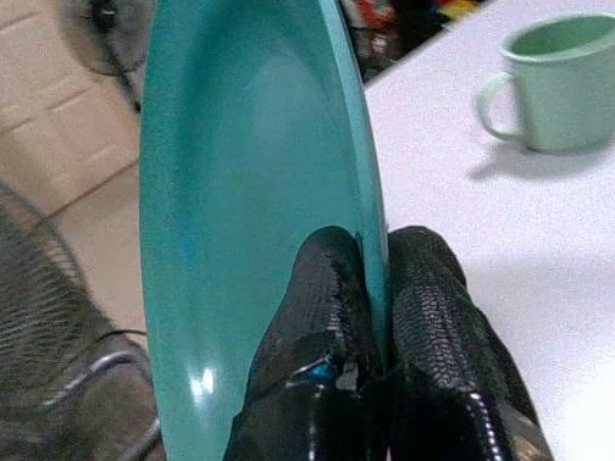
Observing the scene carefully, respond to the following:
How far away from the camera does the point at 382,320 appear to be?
0.073 meters

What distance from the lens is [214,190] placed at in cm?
19.5

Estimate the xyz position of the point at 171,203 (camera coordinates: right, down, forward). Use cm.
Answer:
(-5.9, -1.2, 21.9)

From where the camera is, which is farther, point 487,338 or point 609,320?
point 609,320

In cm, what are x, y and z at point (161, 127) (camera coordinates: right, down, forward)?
(-6.1, -4.4, 20.9)

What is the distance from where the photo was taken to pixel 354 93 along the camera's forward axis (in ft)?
0.241

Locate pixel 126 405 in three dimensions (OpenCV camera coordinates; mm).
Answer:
(-251, 243, 711)

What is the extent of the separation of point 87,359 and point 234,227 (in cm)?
72.2

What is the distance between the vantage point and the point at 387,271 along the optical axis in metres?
0.075

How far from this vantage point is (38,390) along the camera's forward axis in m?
0.740

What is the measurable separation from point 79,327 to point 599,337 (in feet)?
2.466

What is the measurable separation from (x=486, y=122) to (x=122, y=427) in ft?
1.966

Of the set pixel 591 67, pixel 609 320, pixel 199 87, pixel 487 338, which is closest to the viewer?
pixel 487 338

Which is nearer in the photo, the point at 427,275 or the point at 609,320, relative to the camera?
the point at 427,275

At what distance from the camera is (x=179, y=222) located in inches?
8.57

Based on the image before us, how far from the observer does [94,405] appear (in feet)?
2.417

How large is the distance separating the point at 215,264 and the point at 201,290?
1.6 cm

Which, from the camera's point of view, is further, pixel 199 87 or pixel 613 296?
pixel 613 296

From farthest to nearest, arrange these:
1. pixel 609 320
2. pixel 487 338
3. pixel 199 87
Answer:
pixel 609 320 > pixel 199 87 > pixel 487 338

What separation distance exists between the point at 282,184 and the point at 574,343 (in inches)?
7.25

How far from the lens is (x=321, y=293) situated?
70 millimetres

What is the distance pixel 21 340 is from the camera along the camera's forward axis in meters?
0.673
